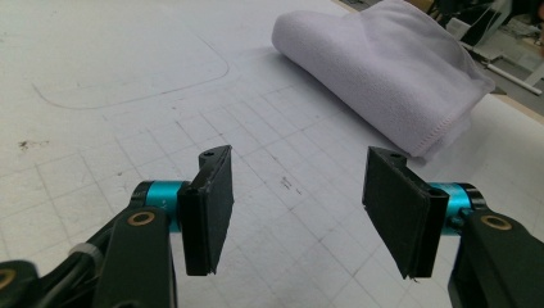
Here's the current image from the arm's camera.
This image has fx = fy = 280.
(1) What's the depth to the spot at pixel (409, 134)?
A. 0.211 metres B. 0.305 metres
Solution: A.
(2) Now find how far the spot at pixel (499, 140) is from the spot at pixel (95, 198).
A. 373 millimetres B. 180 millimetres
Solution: A.
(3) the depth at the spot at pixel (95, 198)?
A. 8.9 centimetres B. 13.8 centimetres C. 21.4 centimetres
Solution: B.
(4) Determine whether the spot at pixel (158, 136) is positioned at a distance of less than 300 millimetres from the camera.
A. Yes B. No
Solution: A.
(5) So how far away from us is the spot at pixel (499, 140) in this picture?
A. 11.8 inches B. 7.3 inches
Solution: A.
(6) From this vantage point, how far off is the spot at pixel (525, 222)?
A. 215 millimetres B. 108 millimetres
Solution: A.
